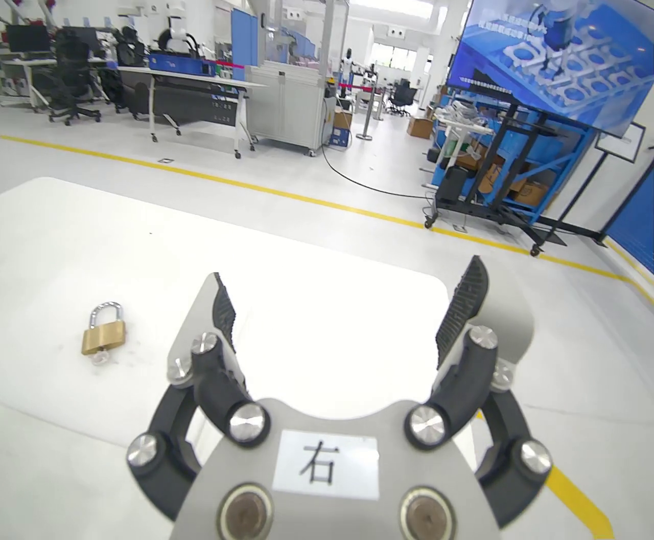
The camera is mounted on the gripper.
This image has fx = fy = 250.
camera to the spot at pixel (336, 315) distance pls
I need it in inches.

15.0 in.

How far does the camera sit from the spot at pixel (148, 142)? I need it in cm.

277.6 cm.

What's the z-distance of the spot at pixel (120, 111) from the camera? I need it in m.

3.641 m.

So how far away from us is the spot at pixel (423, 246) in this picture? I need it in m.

2.012 m.

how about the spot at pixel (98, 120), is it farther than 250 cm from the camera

Yes.

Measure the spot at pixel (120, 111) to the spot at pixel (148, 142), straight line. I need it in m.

1.813 m.

